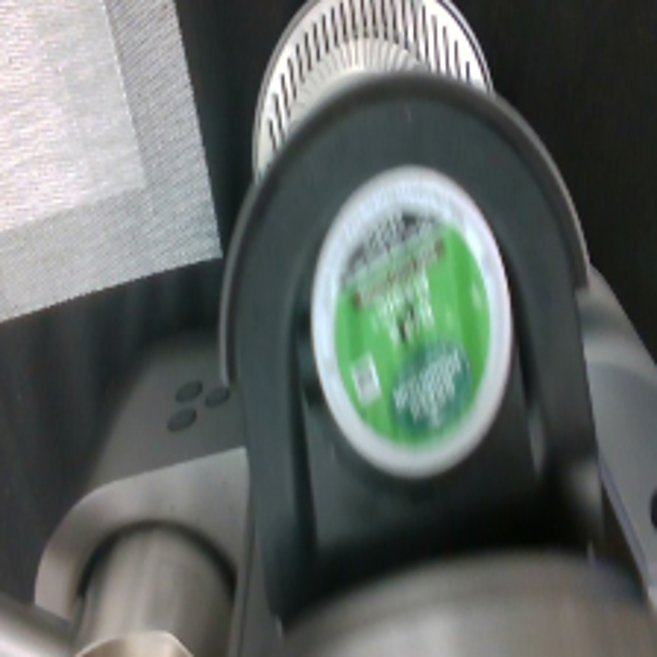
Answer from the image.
> Out of the spot at (153, 165) and the spot at (274, 494), which one is the farther away?
The spot at (153, 165).
> What is the depth value of the spot at (180, 400)?
Around 42.2 cm.
> What distance separates the spot at (303, 423) from the camera?
Around 20.0 cm.
> camera to the spot at (379, 497) distance pls
Around 19.0 cm.
> Can you see whether the spot at (183, 485) or the spot at (444, 153) is farther from the camera?
The spot at (183, 485).
> How far apart, point to point, are the spot at (303, 423) and the spot at (274, 494)?
Around 1.6 cm.
> I want to know how far the spot at (444, 153) is from the spot at (153, 165).
Around 31.7 cm.
> From the spot at (183, 485), how far is the spot at (180, 400)?
Around 5.2 cm.
